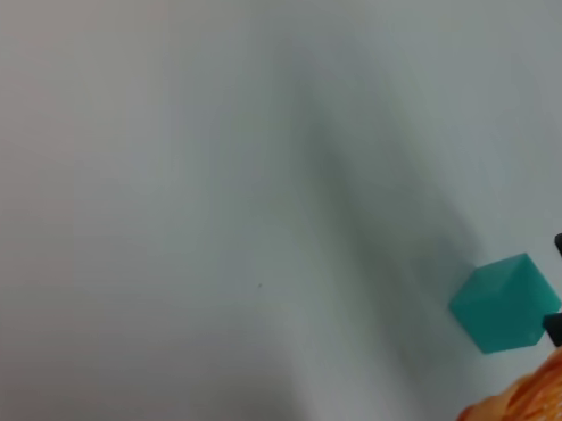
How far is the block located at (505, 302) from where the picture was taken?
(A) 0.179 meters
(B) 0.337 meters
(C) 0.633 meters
(B)
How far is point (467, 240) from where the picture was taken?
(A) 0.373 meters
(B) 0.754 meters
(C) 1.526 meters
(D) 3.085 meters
(A)
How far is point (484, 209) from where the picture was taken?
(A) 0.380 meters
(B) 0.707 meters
(A)
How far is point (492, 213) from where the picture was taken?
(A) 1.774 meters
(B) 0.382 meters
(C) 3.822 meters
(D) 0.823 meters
(B)
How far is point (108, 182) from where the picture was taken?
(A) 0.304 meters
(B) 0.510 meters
(A)
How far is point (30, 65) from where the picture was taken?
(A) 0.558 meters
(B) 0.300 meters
(B)
